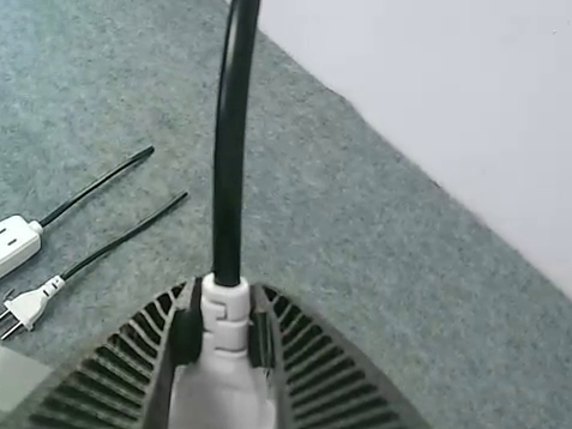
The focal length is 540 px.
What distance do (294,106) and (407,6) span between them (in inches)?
5.50

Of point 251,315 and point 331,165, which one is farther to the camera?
point 331,165

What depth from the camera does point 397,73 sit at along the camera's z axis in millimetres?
544

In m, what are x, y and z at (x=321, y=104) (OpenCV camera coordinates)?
(0.037, -0.113, 0.554)

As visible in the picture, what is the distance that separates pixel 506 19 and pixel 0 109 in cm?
43.2

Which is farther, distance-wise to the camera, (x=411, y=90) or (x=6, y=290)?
(x=411, y=90)

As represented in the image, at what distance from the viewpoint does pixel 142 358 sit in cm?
10.1

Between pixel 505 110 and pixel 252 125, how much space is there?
0.23 m

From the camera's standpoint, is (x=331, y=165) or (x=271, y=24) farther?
(x=271, y=24)

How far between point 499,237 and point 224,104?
457 millimetres

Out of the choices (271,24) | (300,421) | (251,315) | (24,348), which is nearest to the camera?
(300,421)

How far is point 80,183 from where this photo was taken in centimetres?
42.9

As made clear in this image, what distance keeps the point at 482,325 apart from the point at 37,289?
34.5 cm

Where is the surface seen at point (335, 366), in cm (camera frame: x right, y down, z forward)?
(0.9, 2.7, 9.8)

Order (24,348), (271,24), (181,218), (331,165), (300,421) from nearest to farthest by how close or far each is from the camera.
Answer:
(300,421) < (24,348) < (181,218) < (331,165) < (271,24)

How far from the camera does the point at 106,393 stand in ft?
0.29

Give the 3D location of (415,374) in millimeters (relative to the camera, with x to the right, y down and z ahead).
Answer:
(96, 118, 413)

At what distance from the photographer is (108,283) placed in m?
0.39

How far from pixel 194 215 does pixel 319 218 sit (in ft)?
0.35

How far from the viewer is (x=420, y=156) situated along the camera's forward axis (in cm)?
57.1

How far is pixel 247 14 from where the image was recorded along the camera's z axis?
114mm

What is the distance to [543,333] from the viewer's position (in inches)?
18.48

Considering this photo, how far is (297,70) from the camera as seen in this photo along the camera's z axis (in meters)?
0.58
